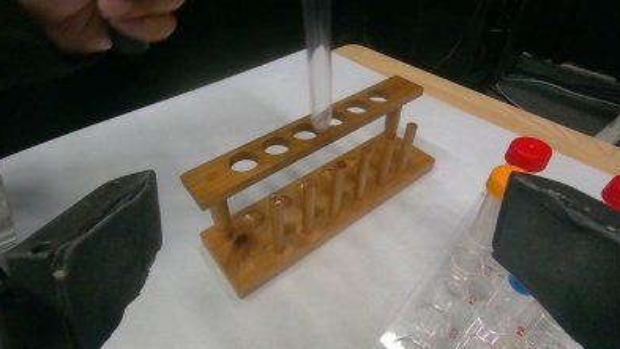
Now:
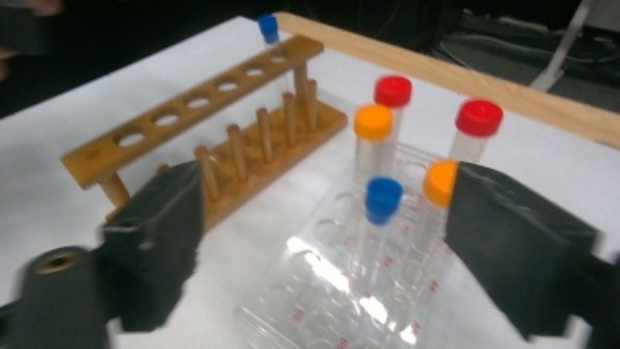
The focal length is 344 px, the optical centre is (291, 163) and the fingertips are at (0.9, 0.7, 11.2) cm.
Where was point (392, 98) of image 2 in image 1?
[530, 162]
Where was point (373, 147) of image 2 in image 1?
[493, 204]
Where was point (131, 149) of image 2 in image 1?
[246, 175]
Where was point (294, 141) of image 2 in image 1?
[384, 180]
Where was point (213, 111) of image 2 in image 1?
[320, 145]
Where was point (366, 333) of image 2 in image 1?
out of view
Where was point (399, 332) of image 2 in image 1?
out of view
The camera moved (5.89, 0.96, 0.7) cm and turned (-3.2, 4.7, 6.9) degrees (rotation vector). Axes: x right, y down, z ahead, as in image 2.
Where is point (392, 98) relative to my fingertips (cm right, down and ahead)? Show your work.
In image 1: (530, 162)
Lens distortion: small
With the camera's turn undone = (530, 162) rotated by (3.2, -4.7, -6.9) degrees = (488, 118)
Shift in x = 488 − 392 = 96 px
Pixels from centre = 488 − 291 = 197 px
Depth = (focal length × move right − pixels from centre × move ahead) ÷ shift = (344 × 5.89 − 197 × 0.7) ÷ 96 = (2026.16 − 137.9) ÷ 96 = 1888.26 ÷ 96 = 19.7 cm
Right of the camera = (x − centre x) × depth ÷ focal length = (392 − 291) × 19.7 ÷ 344 = 5.8 cm
Down from the camera = (y − centre y) × depth ÷ focal length = (98 − 163) × 19.7 ÷ 344 = -3.7 cm
Offset = (right, down, depth) − fingertips = (5.8, -3.7, 19.7) − (0.9, 0.7, 11.2) = (4.9, -4.4, 8.5) cm
Is that point where the fingertips would close? no
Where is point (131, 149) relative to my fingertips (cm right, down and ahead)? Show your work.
In image 1: (246, 175)
Lens distortion: small
With the camera's turn undone = (246, 175) rotated by (3.2, -4.7, -6.9) degrees = (218, 163)
Shift in x = 218 − 131 = 87 px
Pixels from centre = 218 − 291 = -73 px
Depth = (focal length × move right − pixels from centre × move ahead) ÷ shift = (344 × 5.89 − (-73) × 0.7) ÷ 87 = (2026.16 − (-51.1)) ÷ 87 = 2077.26 ÷ 87 = 23.9 cm
Right of the camera = (x − centre x) × depth ÷ focal length = (131 − 291) × 23.9 ÷ 344 = -11.1 cm
Down from the camera = (y − centre y) × depth ÷ focal length = (149 − 163) × 23.9 ÷ 344 = -1.0 cm
Offset = (right, down, depth) − fingertips = (-11.1, -1.0, 23.9) − (0.9, 0.7, 11.2) = (-12.0, -1.7, 12.7) cm
Is that point where the fingertips would close? no
